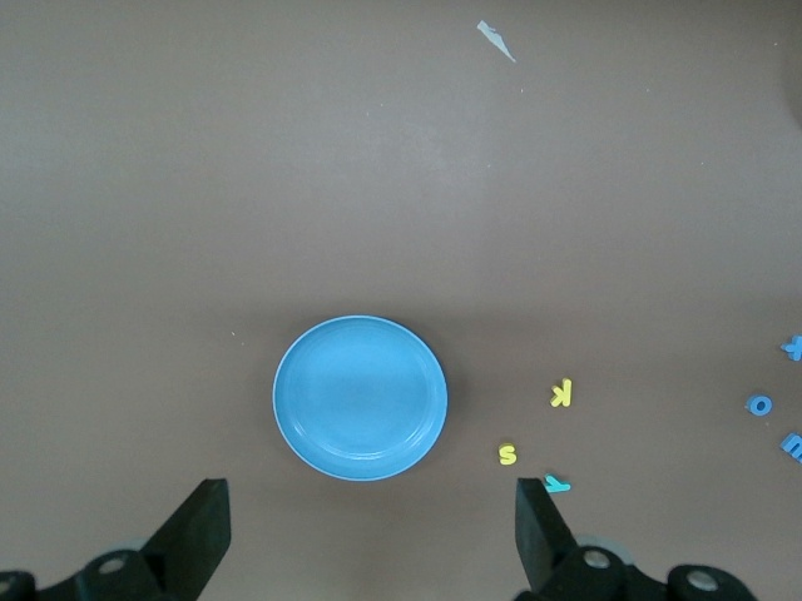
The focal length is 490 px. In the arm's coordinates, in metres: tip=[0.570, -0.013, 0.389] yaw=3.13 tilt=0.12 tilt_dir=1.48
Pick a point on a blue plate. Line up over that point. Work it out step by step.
Blue plate: pixel (360, 397)
Where the gripper would land: (398, 290)
Error right in the picture ≈ -0.049 m
Error up in the picture ≈ -0.125 m
Picture right, in the arm's axes = (cos(yaw), sin(yaw)) = (cos(3.13), sin(3.13)) = (-1.000, 0.012)
Picture up, in the arm's axes = (-sin(yaw), cos(yaw)) = (-0.012, -1.000)
Move = error right × picture right + error up × picture up = -0.049 × (-1.000, 0.012) + (-0.125) × (-0.012, -1.000) = (0.051, 0.124) m
Target = tip + move = (0.570, -0.013) + (0.051, 0.124) = (0.621, 0.111) m
Distance to move = √(0.051² + 0.124²) = 0.134 m
Already lined up (within 0.02 m)? 0.134 ≥ 0.02, so no
